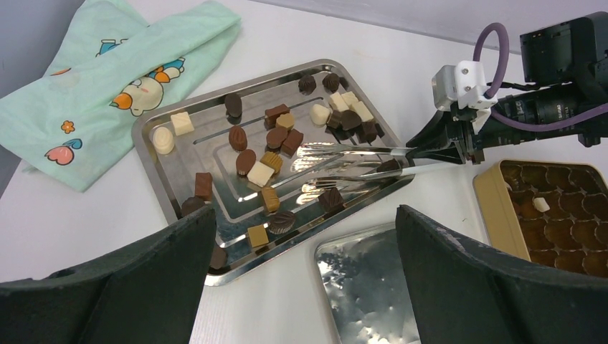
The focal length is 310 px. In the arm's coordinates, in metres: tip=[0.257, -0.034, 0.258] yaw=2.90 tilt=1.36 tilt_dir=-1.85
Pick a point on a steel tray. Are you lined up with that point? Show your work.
Steel tray: pixel (201, 153)
Where the gripper would land, going straight down: (272, 283)
Gap right in the image ≈ -0.104 m
Gap up in the image ≈ 0.167 m
Image right, in the arm's axes = (cos(yaw), sin(yaw)) = (cos(2.90), sin(2.90)) = (-0.971, 0.239)
Image up, in the arm's axes = (-sin(yaw), cos(yaw)) = (-0.239, -0.971)
Move = gap right · image right + gap up · image up = -0.104 · (-0.971, 0.239) + 0.167 · (-0.239, -0.971) = (0.061, -0.187) m
New position = tip + move = (0.257, -0.034) + (0.061, -0.187) = (0.318, -0.221) m
Distance to move = √(0.061² + (-0.187)²) = 0.197 m
Lined up (within 0.02 m)? 0.197 ≥ 0.02, so no
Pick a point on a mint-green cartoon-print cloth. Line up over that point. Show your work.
Mint-green cartoon-print cloth: pixel (115, 77)
Where the gripper would land, going straight down: (272, 283)
Gap right in the image ≈ -0.223 m
Gap up in the image ≈ 0.251 m
Image right, in the arm's axes = (cos(yaw), sin(yaw)) = (cos(2.90), sin(2.90)) = (-0.971, 0.239)
Image up, in the arm's axes = (-sin(yaw), cos(yaw)) = (-0.239, -0.971)
Move = gap right · image right + gap up · image up = -0.223 · (-0.971, 0.239) + 0.251 · (-0.239, -0.971) = (0.157, -0.297) m
New position = tip + move = (0.257, -0.034) + (0.157, -0.297) = (0.414, -0.331) m
Distance to move = √(0.157² + (-0.297)²) = 0.336 m
Already lined up (within 0.02 m)? 0.336 ≥ 0.02, so no
